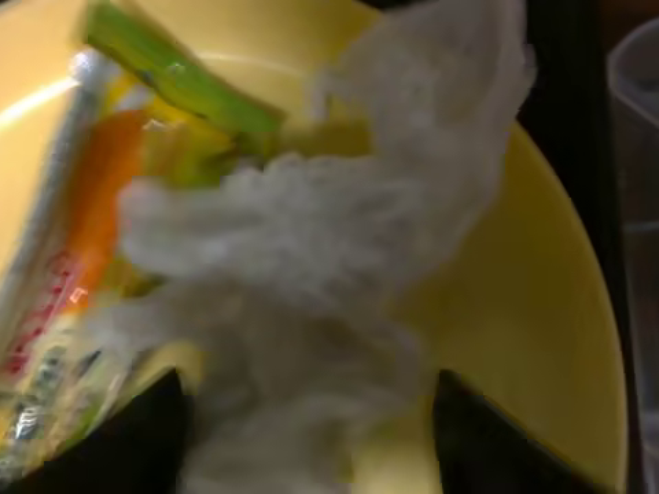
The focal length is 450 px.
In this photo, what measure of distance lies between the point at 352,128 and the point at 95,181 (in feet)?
0.191

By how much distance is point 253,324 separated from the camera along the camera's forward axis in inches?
3.60

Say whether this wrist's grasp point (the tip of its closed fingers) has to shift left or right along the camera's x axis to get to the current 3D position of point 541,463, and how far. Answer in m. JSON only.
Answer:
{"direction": "right", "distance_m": 0.035}

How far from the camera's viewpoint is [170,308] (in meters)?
0.093

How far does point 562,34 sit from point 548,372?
0.079 meters

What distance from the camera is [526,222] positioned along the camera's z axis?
0.318ft

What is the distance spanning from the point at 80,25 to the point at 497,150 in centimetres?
9.7

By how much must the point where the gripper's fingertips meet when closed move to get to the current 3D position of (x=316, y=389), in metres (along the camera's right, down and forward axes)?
(0.003, -0.005, -0.002)

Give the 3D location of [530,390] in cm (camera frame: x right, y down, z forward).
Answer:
(4.4, 3.1, 10.0)

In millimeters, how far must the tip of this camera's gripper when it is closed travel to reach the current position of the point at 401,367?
23

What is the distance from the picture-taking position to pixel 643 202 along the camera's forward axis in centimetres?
10.8

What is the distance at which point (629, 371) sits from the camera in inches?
4.24

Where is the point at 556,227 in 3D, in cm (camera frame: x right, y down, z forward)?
(4.7, -0.4, 9.5)

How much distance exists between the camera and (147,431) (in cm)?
7.7

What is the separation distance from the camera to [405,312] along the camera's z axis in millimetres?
106

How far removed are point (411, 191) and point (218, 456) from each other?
0.220 feet

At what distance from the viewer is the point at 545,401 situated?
0.323 ft

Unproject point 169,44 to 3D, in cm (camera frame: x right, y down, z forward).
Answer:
(-3.7, -4.7, 10.0)

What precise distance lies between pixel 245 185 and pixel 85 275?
0.042 metres

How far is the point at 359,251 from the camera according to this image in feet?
0.297

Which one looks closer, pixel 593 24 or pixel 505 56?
pixel 505 56

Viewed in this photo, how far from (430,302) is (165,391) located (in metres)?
0.062
